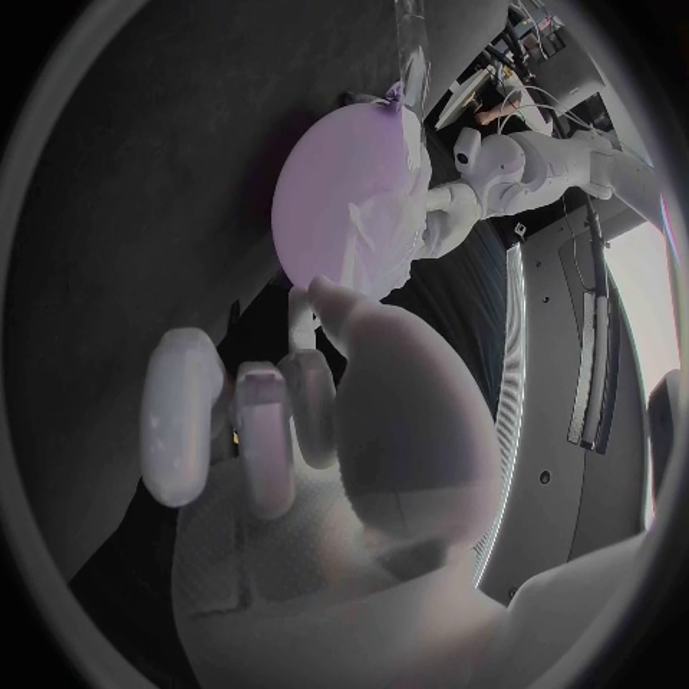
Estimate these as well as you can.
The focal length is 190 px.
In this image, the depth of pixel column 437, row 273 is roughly 1.1 m.
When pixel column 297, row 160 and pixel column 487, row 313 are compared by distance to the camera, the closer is pixel column 297, row 160.
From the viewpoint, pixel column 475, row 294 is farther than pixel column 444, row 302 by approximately 0.2 m.
